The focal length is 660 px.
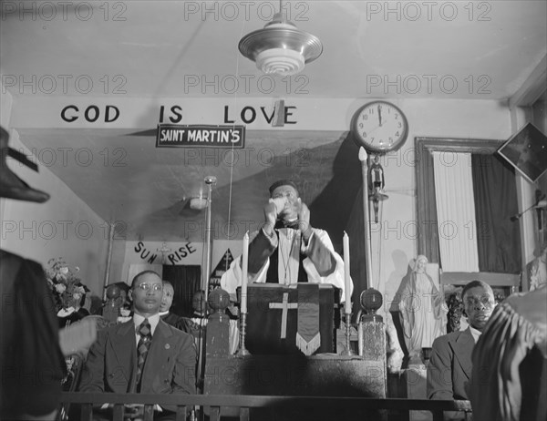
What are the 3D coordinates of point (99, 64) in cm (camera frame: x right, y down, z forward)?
(-198, -167, 752)

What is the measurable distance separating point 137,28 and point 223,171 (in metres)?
3.47

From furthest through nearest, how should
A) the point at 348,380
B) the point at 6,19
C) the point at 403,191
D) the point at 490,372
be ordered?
the point at 403,191 > the point at 6,19 > the point at 348,380 > the point at 490,372

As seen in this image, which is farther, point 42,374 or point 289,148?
point 289,148

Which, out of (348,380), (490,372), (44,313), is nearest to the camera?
(44,313)

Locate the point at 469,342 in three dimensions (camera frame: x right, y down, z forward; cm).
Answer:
(128, 86, 431)

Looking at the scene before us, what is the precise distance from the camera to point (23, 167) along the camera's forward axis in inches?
332

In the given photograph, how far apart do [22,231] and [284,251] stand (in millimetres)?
5215

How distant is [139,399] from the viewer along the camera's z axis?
305cm

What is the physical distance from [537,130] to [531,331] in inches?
224

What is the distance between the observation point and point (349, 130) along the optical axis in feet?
26.3

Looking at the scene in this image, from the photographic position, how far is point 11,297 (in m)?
2.08

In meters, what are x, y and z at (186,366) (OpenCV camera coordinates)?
(-0.55, 0.98, 4.14)

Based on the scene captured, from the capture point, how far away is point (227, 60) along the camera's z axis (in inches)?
291

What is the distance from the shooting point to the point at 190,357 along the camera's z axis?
4.18m

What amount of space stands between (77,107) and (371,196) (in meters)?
3.80

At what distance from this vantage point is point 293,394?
11.6 feet

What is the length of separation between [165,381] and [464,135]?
210 inches

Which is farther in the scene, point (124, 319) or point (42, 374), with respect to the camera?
point (124, 319)

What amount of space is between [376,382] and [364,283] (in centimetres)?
520

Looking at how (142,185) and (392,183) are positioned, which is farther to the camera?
(142,185)

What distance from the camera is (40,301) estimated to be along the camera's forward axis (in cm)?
212

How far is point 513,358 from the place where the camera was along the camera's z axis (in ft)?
8.59
